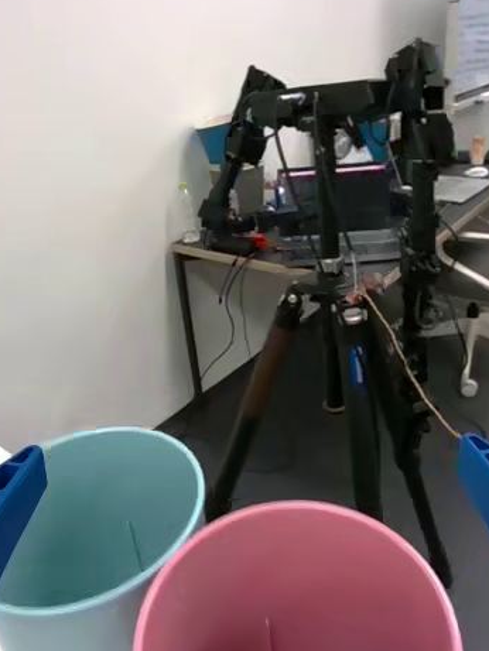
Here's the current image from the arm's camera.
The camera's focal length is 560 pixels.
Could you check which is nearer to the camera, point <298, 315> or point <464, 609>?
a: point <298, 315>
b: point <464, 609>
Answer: a
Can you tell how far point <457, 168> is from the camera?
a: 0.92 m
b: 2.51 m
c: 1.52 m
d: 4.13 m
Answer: b
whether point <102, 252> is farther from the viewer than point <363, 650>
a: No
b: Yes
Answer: b
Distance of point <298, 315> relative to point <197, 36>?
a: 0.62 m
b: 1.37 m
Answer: b
